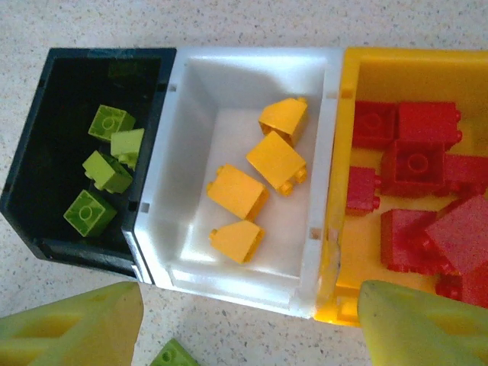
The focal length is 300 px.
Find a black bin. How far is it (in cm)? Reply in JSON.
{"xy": [30, 184], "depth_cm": 24.2}
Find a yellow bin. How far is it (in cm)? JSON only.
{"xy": [343, 114], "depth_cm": 18.4}
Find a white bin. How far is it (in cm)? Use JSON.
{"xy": [229, 278], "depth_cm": 21.1}
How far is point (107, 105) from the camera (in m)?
0.305
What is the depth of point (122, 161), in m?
0.244
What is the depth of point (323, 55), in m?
0.196
